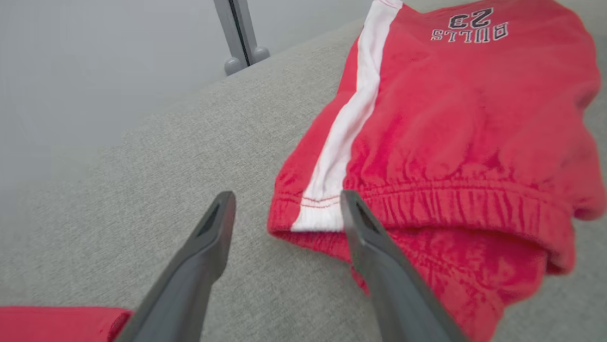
distance from camera to the spot at pixel (342, 165)? -> 13.7 centimetres
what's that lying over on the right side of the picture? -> it's a red piece of clothing with a white stripe and some lettering on it.
Report the depth difference of the spot at pixel (239, 50) with respect to the spot at pixel (534, 99). -> 45.7 centimetres
What's the distance from my viewpoint to the point at pixel (463, 202)? -> 9.7 centimetres
Between the point at pixel (463, 202) and the spot at pixel (353, 68), what's the distance? -> 15.5 centimetres
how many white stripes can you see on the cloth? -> there's one white stripe.
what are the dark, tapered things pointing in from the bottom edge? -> they look like the fingers of the gripper.
